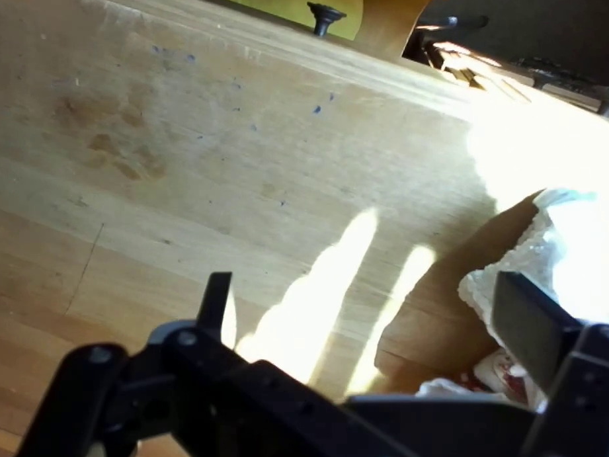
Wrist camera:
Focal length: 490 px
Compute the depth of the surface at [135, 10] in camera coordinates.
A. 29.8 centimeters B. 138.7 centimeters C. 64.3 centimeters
A
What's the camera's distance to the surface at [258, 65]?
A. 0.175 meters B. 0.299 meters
B
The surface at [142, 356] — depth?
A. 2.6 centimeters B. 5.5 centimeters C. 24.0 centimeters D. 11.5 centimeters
D
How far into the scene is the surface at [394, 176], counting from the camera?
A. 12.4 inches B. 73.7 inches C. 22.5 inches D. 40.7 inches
A
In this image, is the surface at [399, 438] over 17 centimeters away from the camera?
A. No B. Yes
A
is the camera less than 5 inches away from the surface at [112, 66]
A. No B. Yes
A
